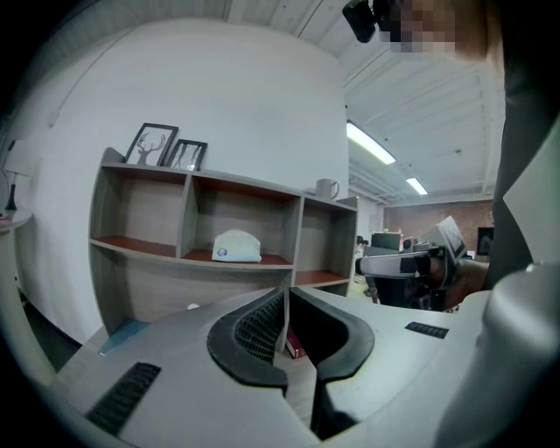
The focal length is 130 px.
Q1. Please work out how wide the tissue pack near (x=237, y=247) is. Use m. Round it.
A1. 0.09 meters.

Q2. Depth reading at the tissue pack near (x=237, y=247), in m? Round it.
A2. 0.33 meters.

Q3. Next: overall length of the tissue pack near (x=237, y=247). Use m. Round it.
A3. 0.12 meters.

